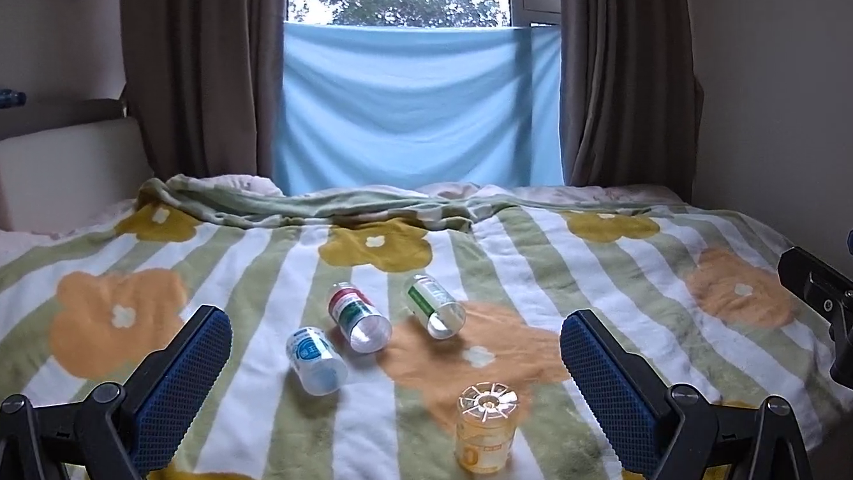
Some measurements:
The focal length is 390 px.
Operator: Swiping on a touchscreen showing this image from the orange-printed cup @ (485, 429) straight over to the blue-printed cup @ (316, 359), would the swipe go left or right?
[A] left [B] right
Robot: A
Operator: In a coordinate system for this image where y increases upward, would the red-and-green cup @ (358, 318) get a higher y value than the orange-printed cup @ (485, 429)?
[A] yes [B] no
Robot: A
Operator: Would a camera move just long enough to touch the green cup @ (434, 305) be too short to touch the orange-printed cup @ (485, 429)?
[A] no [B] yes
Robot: A
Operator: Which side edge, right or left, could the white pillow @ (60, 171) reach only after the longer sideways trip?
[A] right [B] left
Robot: A
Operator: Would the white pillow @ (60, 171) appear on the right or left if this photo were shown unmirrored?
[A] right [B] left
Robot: B
